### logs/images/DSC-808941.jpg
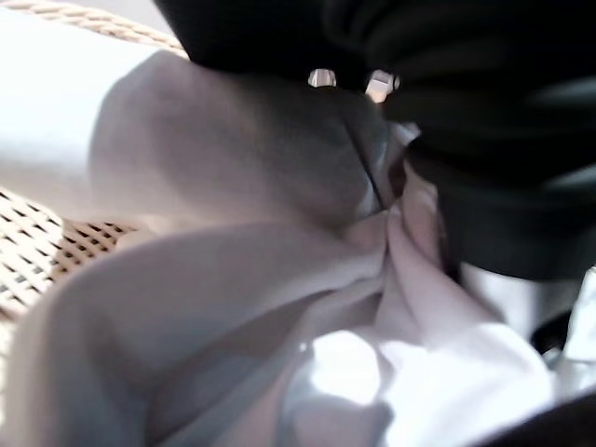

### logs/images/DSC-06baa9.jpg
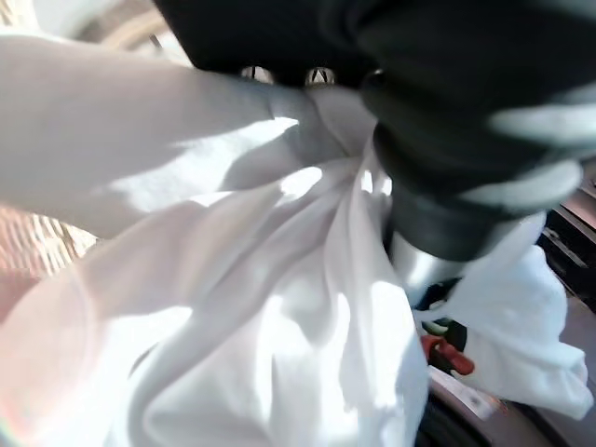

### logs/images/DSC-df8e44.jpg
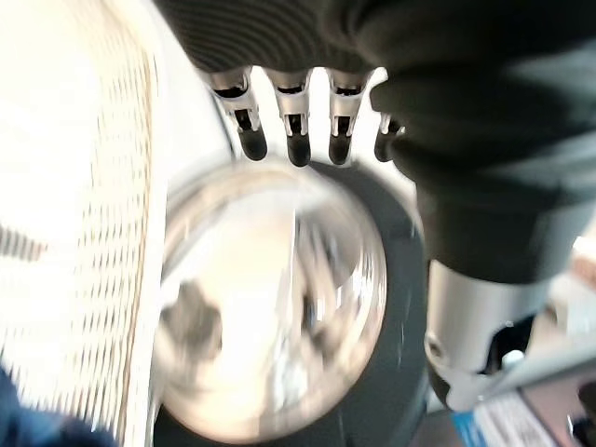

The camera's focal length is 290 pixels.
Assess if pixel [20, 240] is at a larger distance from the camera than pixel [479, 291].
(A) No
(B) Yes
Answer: B
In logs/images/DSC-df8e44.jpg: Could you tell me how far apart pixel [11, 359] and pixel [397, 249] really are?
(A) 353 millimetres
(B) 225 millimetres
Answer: A
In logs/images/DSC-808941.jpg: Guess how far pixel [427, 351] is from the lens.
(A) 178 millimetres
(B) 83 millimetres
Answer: B
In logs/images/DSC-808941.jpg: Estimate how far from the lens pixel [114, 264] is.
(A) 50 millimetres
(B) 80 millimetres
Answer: B
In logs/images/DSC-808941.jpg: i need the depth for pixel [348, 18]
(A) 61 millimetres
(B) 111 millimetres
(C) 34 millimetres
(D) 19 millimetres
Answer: A
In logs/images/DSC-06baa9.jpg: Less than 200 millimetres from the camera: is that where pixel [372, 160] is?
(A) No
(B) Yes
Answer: B
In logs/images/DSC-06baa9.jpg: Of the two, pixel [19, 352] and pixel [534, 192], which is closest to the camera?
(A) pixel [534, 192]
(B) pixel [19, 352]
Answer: A
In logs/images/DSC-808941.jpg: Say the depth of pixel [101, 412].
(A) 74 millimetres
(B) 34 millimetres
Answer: A
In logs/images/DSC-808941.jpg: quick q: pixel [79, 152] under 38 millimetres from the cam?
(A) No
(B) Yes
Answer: A
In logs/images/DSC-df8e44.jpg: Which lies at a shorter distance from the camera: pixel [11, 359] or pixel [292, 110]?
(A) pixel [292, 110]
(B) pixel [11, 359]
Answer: A
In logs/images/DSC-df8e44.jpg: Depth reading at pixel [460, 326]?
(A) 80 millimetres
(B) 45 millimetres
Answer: A
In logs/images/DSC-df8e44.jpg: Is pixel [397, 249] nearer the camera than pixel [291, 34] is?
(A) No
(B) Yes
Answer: A
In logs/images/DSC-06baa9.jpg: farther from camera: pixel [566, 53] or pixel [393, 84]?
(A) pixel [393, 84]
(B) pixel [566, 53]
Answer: A
